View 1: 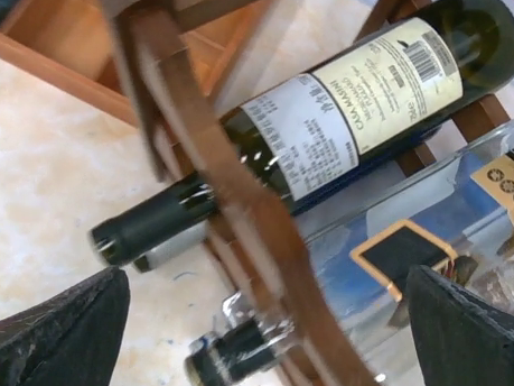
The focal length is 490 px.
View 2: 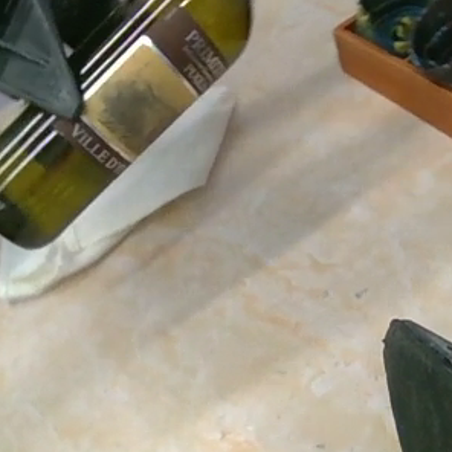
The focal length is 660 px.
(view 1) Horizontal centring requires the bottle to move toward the left.
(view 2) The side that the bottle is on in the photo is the left.
